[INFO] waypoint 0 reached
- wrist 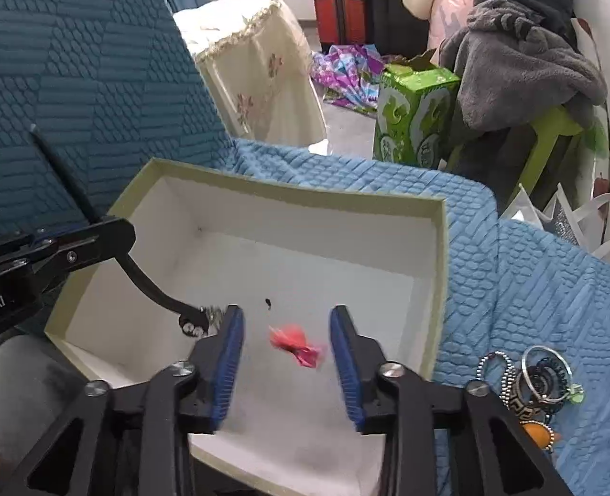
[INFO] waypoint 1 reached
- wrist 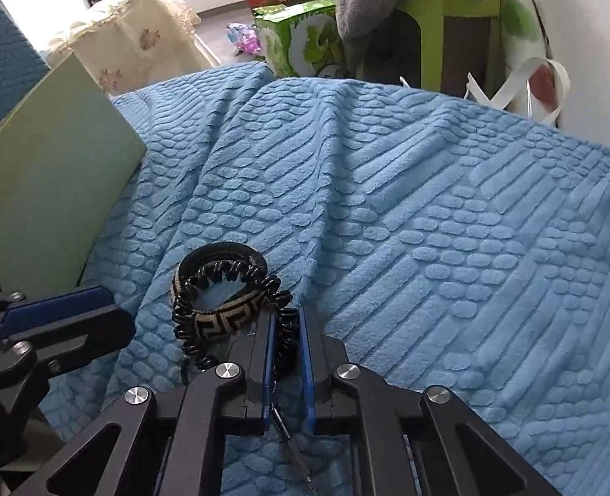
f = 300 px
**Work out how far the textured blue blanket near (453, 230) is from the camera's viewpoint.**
138 millimetres

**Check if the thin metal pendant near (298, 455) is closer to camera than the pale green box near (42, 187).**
yes

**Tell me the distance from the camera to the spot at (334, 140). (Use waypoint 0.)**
973 millimetres

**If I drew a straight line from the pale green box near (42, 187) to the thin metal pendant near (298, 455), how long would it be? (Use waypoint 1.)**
214 millimetres

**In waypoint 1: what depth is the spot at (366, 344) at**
122 millimetres

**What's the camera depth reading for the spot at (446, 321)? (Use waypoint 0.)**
228 millimetres

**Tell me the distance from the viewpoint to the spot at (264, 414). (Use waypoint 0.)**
209 millimetres

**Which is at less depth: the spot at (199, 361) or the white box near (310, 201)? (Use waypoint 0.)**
the spot at (199, 361)

